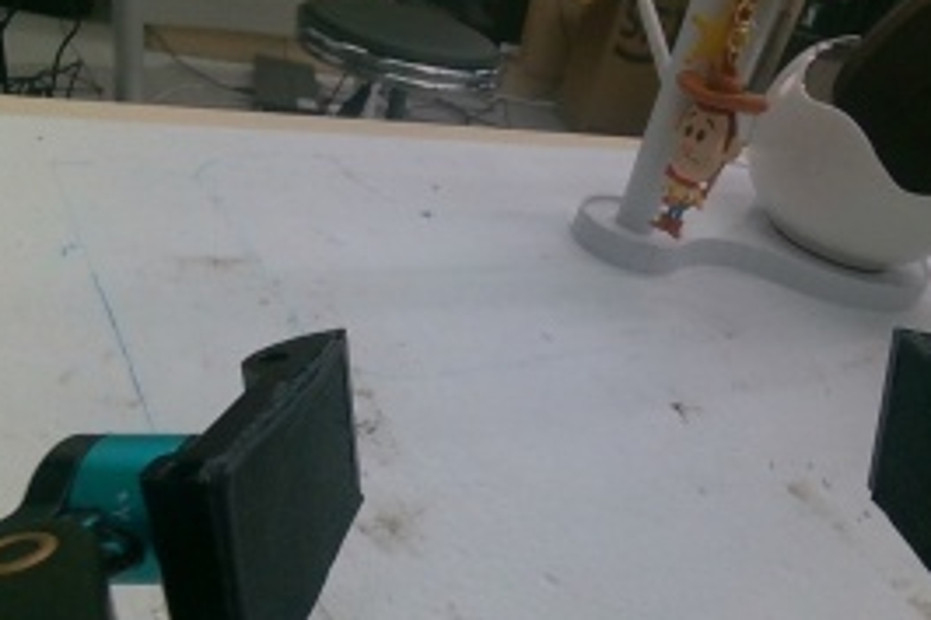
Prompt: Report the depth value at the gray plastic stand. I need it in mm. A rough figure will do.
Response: 405 mm

